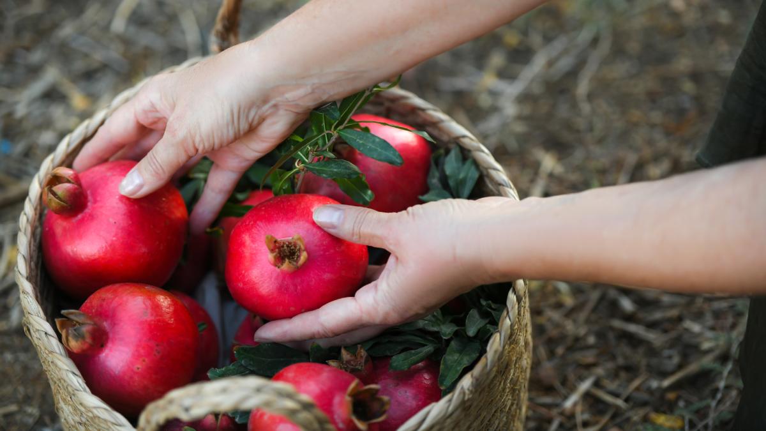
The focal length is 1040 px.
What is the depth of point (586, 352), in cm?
95.1
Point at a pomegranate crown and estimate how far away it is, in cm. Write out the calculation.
Position in the image: (80, 332)
Endpoints: (58, 318), (103, 347)
Apparent span = √((103 - 58)² + (347 - 318)²) = 54 px
Real span ≈ 3.4 cm
Distance = focal length × real span / apparent span = 1040 × 3.4 / 54 = 65.5 cm
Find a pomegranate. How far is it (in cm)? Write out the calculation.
Position in the image: (108, 231)
Endpoints: (43, 221), (183, 240)
Apparent span = √((183 - 43)² + (240 - 221)²) = 141 px
Real span ≈ 9.8 cm
Distance = focal length × real span / apparent span = 1040 × 9.8 / 141 = 72.3 cm
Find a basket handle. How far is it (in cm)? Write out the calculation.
Position in the image: (234, 401)
Endpoints: (141, 412), (322, 411)
Apparent span = √((322 - 141)² + (412 - 411)²) = 181 px
Real span ≈ 9.6 cm
Distance = focal length × real span / apparent span = 1040 × 9.6 / 181 = 55.2 cm
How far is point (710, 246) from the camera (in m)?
0.56
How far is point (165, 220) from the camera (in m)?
0.74
